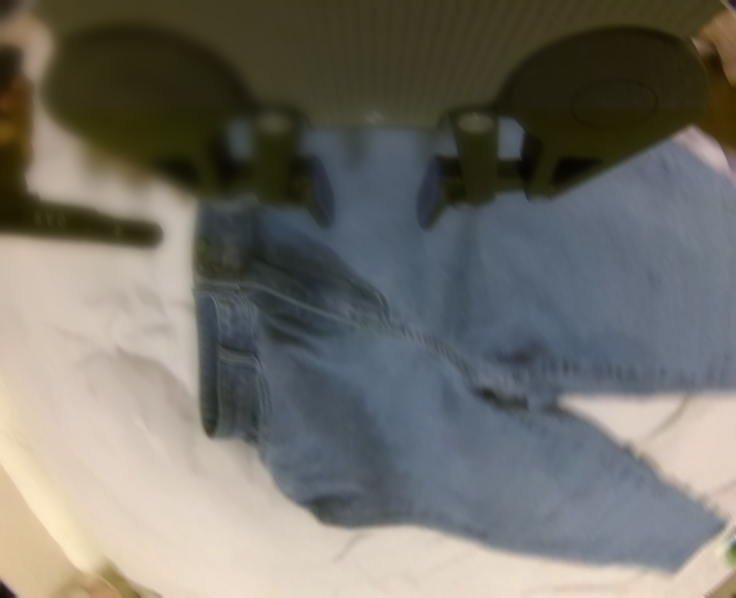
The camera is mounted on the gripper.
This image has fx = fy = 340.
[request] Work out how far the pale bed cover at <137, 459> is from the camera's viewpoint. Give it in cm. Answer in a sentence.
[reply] The pale bed cover at <137, 459> sits about 36.2 centimetres away.
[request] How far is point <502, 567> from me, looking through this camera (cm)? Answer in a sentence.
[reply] I'd estimate 34.6 centimetres.
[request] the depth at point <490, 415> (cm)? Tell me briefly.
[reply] Looks like 27.1 centimetres.
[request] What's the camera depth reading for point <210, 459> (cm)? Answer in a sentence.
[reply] That's 35.1 centimetres.
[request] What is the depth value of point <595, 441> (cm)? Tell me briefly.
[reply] 26.6 centimetres from the camera.
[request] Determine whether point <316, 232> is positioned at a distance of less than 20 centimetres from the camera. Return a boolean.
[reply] False
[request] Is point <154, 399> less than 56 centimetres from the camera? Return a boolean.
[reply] True
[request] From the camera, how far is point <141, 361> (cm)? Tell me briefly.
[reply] Around 37.6 centimetres.
